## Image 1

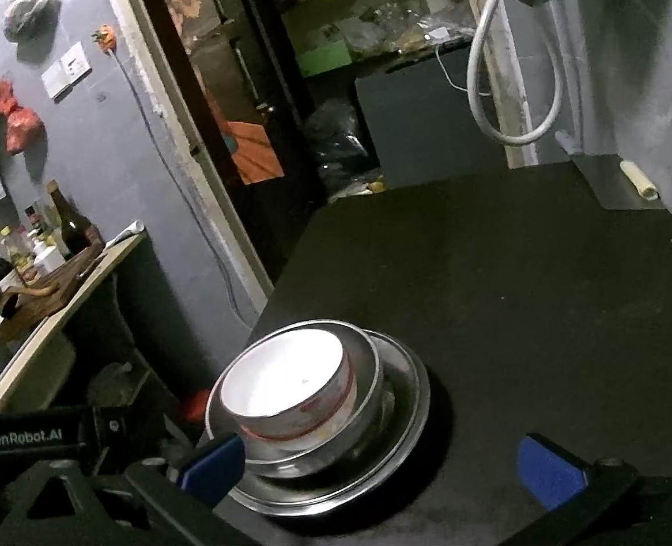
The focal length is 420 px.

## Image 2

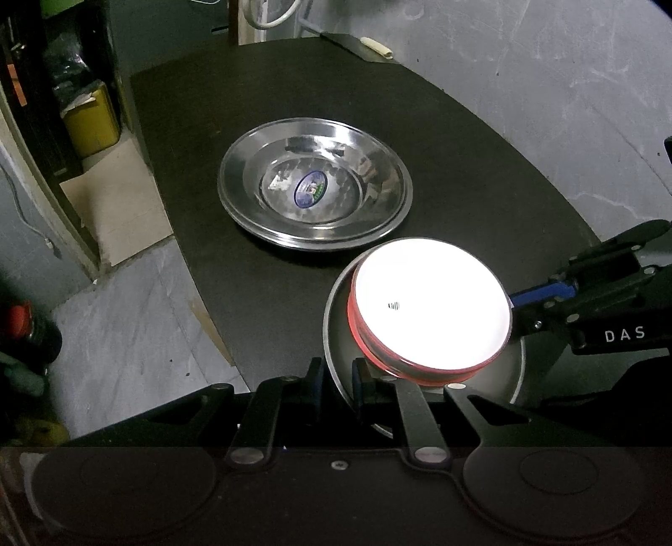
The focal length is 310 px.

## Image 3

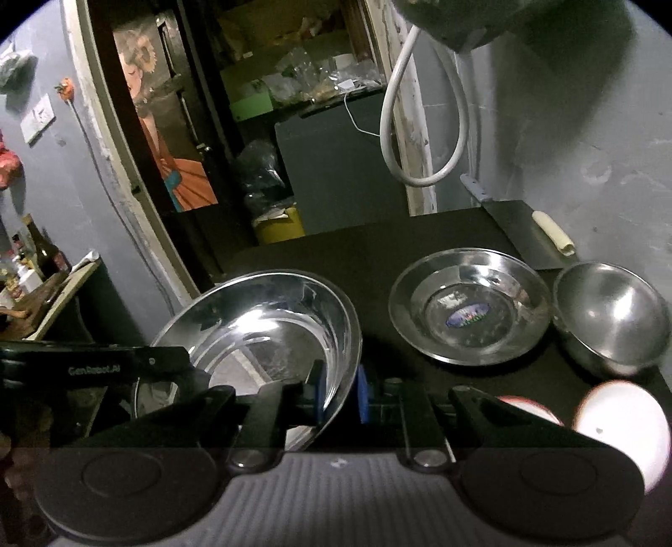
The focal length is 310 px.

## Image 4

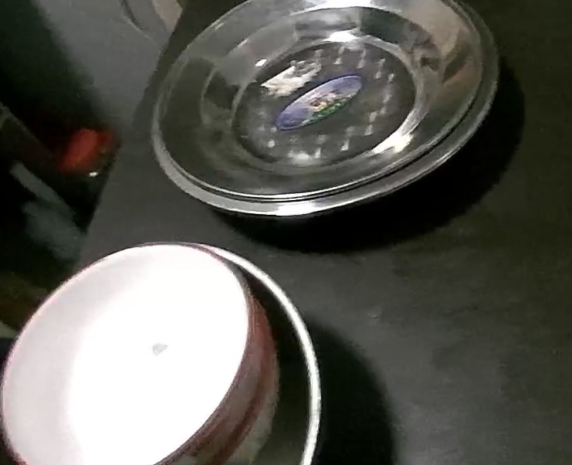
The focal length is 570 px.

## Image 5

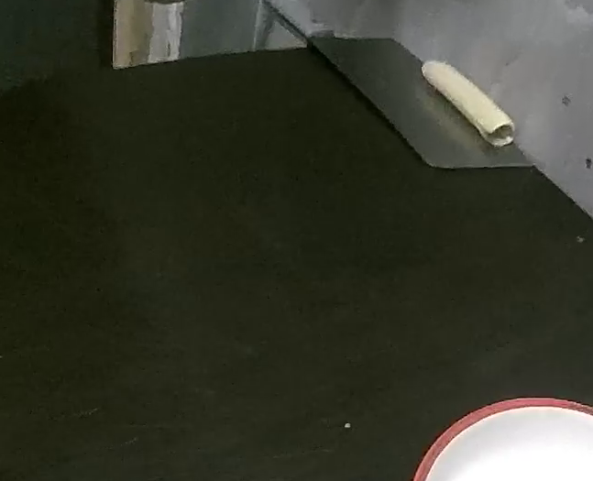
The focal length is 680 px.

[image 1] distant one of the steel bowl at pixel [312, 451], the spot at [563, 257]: spot at [563, 257]
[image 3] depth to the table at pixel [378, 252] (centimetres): 41
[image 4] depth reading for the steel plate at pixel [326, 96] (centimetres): 29
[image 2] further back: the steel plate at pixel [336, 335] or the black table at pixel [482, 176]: black table
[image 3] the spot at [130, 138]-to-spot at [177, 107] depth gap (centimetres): 53
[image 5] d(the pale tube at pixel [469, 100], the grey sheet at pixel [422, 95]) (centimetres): 4
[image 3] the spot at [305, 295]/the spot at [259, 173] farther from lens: spot at [259, 173]
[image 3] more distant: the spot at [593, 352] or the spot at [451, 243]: spot at [451, 243]
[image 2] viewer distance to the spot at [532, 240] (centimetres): 31
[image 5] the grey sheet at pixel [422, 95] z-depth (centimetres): 47
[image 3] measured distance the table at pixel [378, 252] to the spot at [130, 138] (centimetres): 77
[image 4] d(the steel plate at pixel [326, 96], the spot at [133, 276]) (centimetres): 16
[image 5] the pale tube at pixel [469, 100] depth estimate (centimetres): 45
